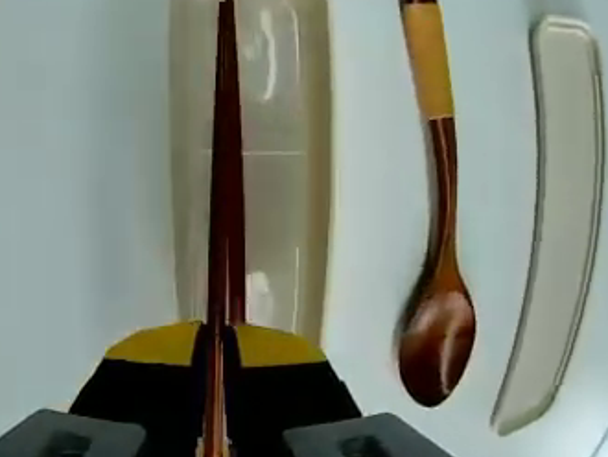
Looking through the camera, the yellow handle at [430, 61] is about 137 millimetres away.
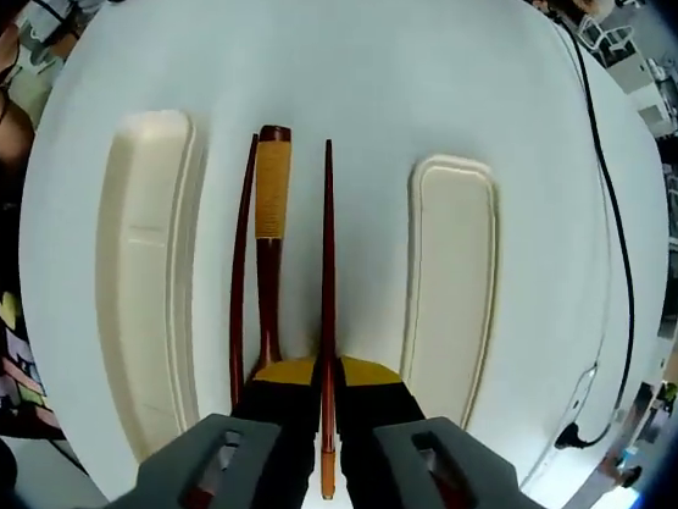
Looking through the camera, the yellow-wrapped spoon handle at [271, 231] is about 112 millimetres away.
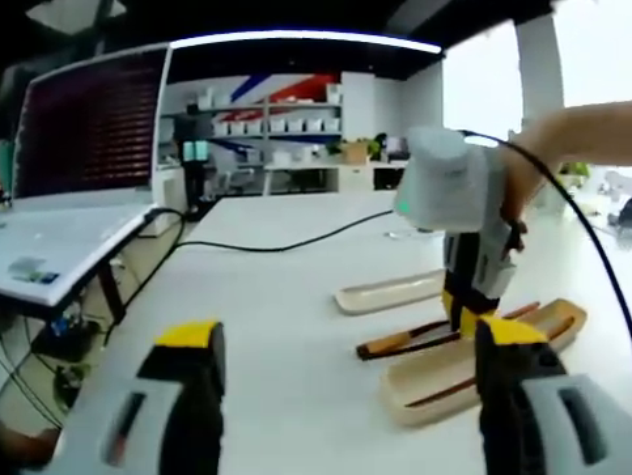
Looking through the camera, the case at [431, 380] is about 194 millimetres away.
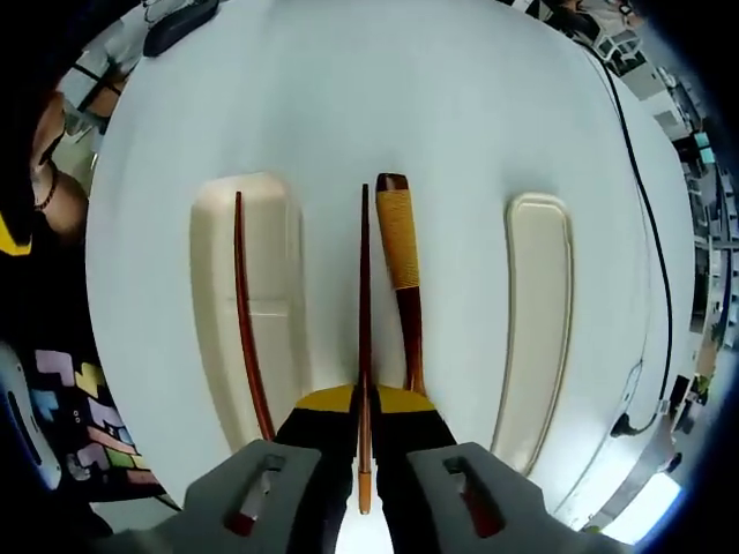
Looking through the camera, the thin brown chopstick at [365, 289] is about 116 millimetres away.
